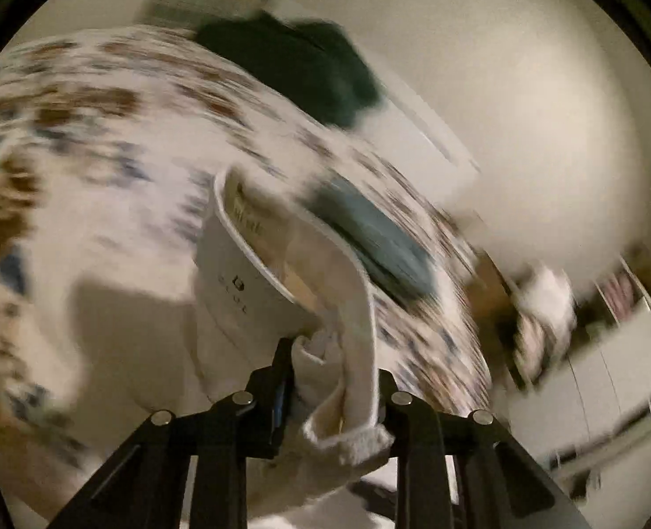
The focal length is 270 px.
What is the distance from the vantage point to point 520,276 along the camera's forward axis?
2.17 metres

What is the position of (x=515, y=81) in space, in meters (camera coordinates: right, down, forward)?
(1.423, -1.363, 1.298)

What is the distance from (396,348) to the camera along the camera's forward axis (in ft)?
1.79

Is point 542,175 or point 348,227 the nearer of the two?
point 348,227

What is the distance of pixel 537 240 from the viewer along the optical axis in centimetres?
199.2

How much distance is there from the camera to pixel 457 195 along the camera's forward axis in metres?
1.93

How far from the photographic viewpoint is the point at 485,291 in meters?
1.96

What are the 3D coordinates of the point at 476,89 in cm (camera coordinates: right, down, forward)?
(109.7, -126.3, 144.1)

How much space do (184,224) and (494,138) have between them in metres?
2.17

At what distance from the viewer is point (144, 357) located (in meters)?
0.19

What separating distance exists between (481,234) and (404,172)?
91.8 centimetres

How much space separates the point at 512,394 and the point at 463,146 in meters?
2.25

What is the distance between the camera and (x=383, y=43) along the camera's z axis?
1.39m

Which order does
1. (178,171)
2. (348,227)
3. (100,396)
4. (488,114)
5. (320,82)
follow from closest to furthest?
(100,396) → (178,171) → (348,227) → (320,82) → (488,114)

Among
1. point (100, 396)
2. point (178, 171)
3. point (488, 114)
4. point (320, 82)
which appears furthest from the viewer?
point (488, 114)

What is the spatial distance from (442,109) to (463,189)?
2.127 ft

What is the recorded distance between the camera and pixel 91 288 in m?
0.18

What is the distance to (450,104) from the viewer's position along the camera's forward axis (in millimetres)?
1560

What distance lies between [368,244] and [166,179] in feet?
1.29

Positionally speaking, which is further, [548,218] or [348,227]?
[548,218]

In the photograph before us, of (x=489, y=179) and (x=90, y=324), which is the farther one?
(x=489, y=179)

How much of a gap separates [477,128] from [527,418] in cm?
259.6

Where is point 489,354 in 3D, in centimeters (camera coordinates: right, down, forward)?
(148.2, 80.2, 203.9)
